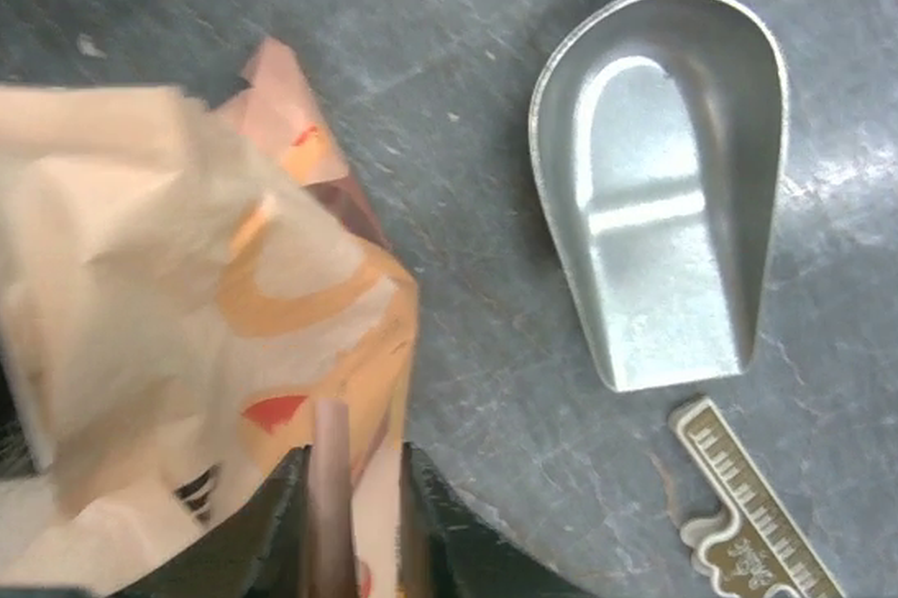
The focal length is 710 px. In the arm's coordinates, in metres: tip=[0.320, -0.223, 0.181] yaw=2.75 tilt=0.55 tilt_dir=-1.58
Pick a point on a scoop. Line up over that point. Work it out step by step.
Scoop: at (660, 104)
Going straight down, the gripper lands at: (448, 273)
Error right in the picture ≈ 0.077 m
Error up in the picture ≈ 0.068 m
Picture right, in the arm's axes = (cos(yaw), sin(yaw)) = (cos(2.75), sin(2.75)) = (-0.924, 0.382)
Picture up, in the arm's axes = (-sin(yaw), cos(yaw)) = (-0.382, -0.924)
Move = error right * picture right + error up * picture up = 0.077 * (-0.924, 0.382) + 0.068 * (-0.382, -0.924) = (-0.097, -0.033) m
New position = tip + move = (0.320, -0.223) + (-0.097, -0.033) = (0.223, -0.256) m
Length of the move = sqrt((-0.097)^2 + (-0.033)^2) = 0.102 m
Lined up before moving (within 0.02 m)? 0.102 >= 0.02, so no
